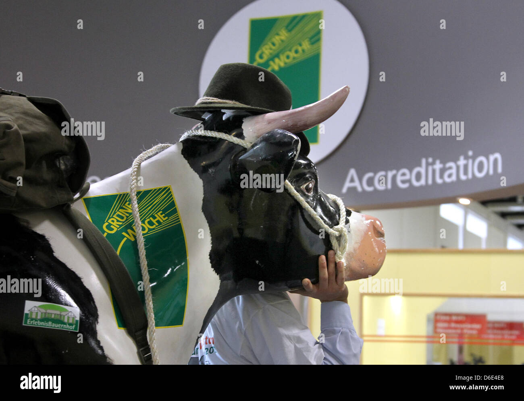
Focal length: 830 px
depth to the leather strap	1.86 m.
length estimate for the green felt hat	0.32 m.
true width of the leather strap	0.05 m.
the green felt hat depth	2.21 m.
